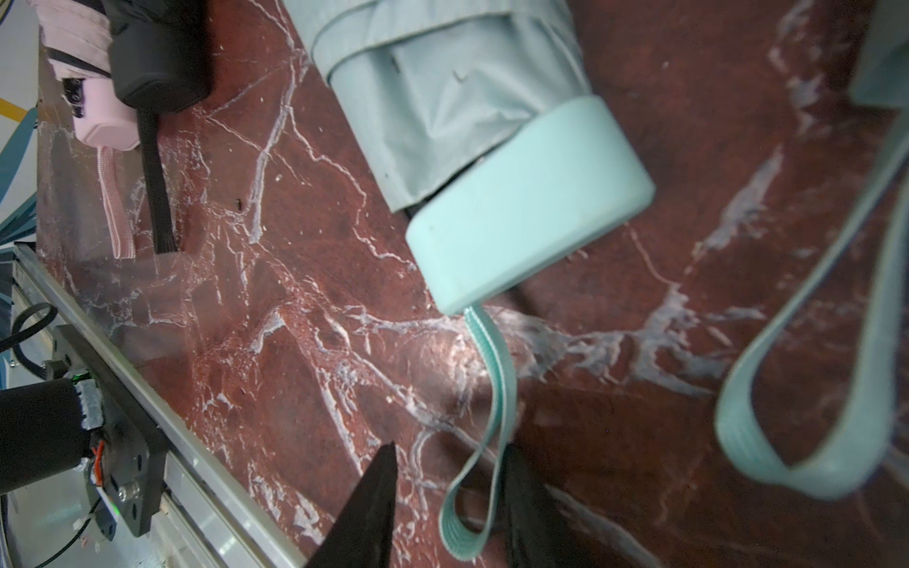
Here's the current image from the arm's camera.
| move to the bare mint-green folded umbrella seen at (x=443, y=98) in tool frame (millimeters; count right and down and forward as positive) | [-2, -90, 17] |
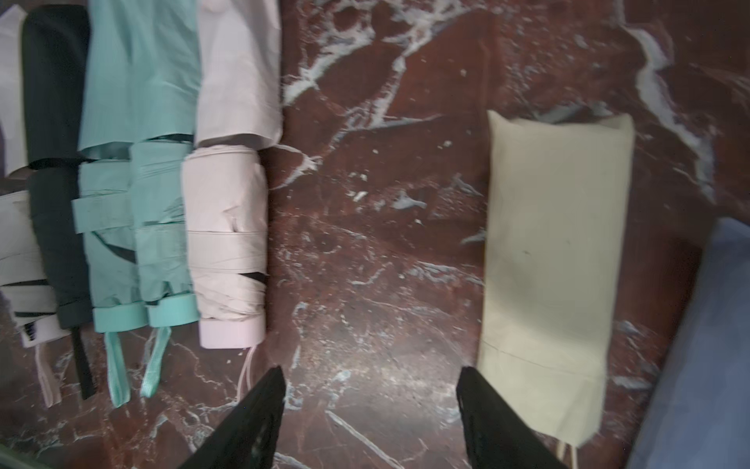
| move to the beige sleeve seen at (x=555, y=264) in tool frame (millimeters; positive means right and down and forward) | [99, -10, 57] |
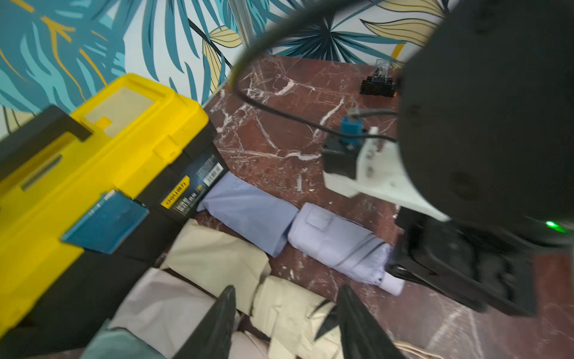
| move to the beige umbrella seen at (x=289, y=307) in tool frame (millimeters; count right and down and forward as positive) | [3, 151, 88] |
